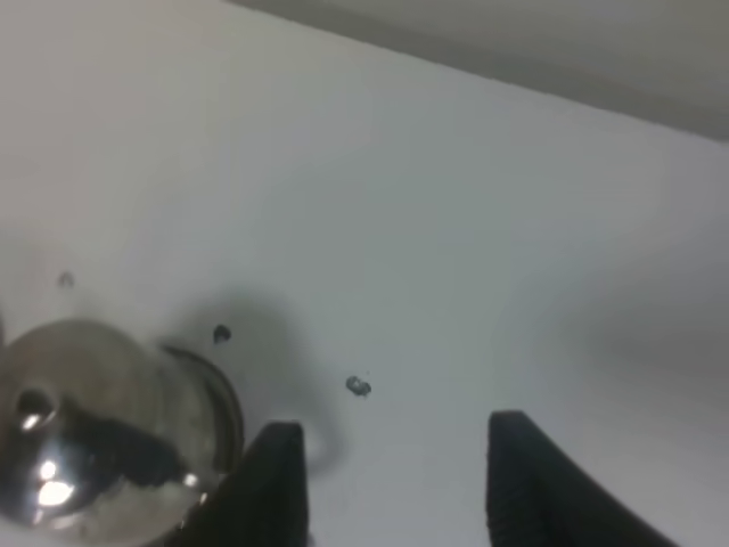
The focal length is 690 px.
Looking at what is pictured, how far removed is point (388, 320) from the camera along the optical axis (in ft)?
1.125

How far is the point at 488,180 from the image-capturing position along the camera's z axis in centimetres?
36.7

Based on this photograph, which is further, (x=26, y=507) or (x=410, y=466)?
(x=410, y=466)

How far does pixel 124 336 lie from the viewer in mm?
268

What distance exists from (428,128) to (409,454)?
17.6 cm

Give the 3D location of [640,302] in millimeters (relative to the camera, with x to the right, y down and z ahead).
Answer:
(130, 13, 334)

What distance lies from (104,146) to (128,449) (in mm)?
217

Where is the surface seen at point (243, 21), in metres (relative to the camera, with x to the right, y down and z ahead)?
(-0.076, -0.155, 0.427)

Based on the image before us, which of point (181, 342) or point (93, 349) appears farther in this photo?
point (181, 342)

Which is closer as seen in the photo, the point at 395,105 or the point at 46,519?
the point at 46,519

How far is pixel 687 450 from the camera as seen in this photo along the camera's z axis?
0.307 meters

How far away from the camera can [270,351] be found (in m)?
0.344

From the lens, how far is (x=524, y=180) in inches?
14.37

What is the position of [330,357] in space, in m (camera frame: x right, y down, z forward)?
(-0.018, 0.040, 0.339)

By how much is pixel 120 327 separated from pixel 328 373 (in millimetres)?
112

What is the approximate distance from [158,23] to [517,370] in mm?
302

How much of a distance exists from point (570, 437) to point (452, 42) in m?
0.253

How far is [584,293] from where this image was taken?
0.338 meters

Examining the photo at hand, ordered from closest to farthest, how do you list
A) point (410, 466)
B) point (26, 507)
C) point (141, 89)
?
point (26, 507) < point (410, 466) < point (141, 89)

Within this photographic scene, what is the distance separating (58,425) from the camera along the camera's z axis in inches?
9.48

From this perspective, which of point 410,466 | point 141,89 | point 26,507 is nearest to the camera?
point 26,507

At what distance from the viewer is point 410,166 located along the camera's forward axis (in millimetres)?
375

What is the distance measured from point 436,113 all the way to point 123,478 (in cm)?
24.8
